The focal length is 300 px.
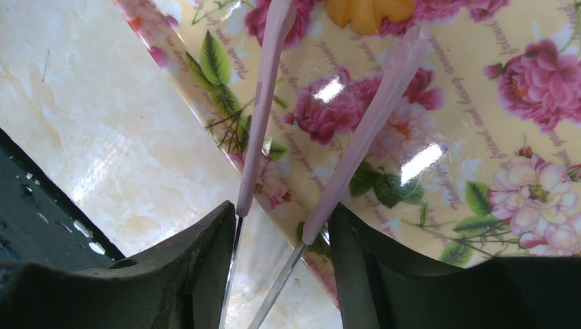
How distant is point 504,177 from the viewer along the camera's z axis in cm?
13.1

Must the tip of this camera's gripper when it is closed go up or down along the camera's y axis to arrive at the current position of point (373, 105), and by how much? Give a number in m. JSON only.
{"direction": "up", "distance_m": 0.048}

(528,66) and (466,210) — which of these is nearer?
(528,66)

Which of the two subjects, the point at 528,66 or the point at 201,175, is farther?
the point at 201,175

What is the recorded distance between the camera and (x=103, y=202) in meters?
0.19

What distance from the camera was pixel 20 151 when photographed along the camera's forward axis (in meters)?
0.19

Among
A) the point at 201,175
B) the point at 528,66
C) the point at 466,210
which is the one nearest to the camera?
the point at 528,66

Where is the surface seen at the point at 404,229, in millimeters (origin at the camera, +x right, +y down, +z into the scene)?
(57, 32, 148)

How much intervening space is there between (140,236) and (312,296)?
0.381 feet

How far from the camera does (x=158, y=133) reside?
0.17 meters

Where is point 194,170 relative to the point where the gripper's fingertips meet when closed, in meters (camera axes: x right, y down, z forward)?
(-0.051, -0.018, 0.020)

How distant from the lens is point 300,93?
0.14 meters

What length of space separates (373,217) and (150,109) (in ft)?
0.44

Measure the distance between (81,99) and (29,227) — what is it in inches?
4.28

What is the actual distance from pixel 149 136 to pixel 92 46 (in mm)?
57

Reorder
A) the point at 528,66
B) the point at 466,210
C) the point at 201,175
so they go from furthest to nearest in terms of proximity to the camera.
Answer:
the point at 201,175, the point at 466,210, the point at 528,66

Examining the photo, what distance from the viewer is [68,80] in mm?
170

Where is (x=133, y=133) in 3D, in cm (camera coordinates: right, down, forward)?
(-9.1, -1.9, 17.1)

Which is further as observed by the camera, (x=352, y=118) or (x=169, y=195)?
(x=169, y=195)

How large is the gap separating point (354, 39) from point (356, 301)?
10.4cm

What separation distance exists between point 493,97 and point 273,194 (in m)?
0.11

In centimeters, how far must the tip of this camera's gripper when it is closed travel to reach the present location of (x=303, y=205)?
1.3

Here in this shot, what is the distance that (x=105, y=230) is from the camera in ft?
0.64

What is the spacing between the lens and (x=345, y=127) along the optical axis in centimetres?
14.0

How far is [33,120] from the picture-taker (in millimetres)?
183

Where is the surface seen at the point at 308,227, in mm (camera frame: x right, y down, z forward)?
(9, 30, 145)

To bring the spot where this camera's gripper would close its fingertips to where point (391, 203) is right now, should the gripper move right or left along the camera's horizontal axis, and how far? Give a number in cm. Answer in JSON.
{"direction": "right", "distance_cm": 5.3}
